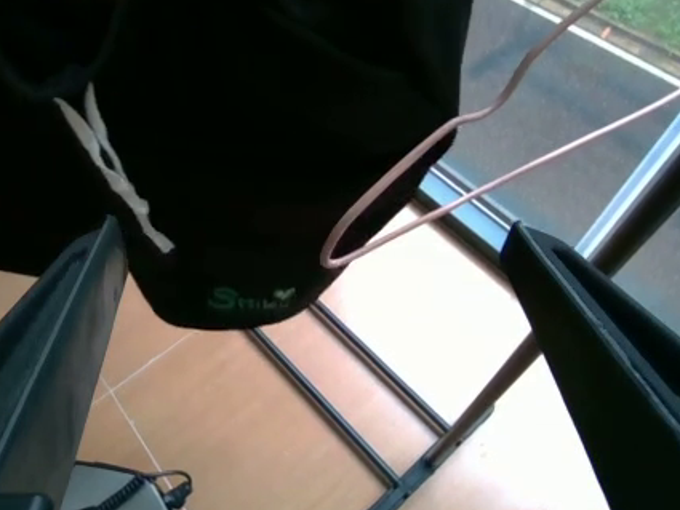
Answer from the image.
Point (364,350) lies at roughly 1.29m from the camera.
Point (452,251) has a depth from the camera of 1.44m.
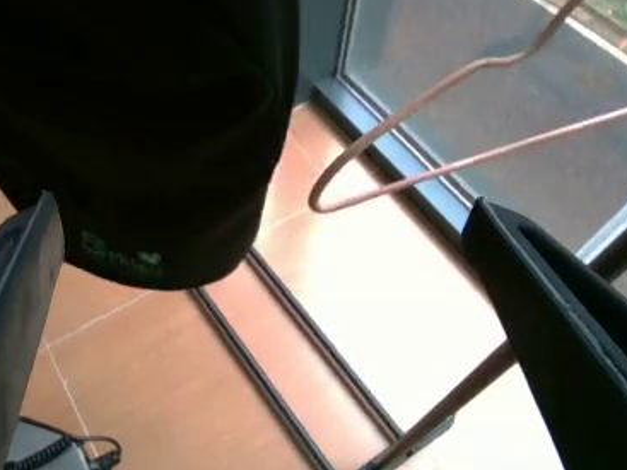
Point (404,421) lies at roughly 1.22m from the camera.
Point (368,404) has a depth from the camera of 1.22m.
